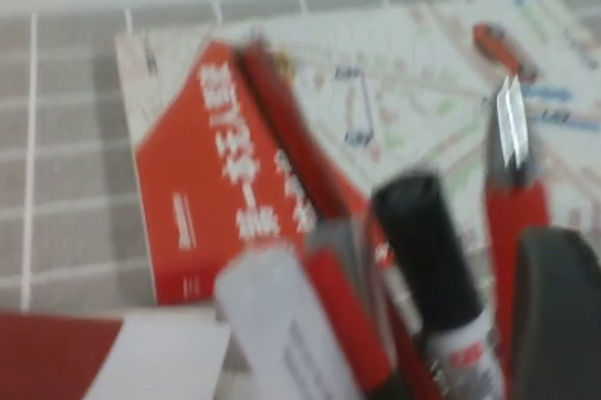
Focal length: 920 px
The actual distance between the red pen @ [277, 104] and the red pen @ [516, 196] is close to 5.0 centimeters.
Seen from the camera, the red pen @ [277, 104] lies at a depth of 17.8 centimeters.
